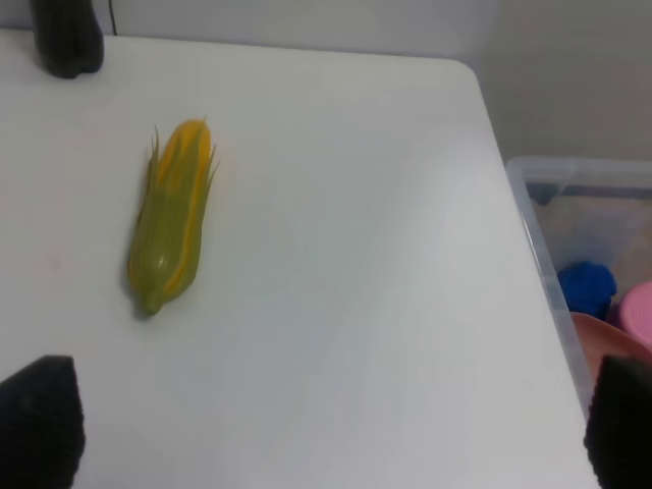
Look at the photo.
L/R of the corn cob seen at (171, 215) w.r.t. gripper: Left.
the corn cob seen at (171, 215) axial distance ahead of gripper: 33.6 cm.
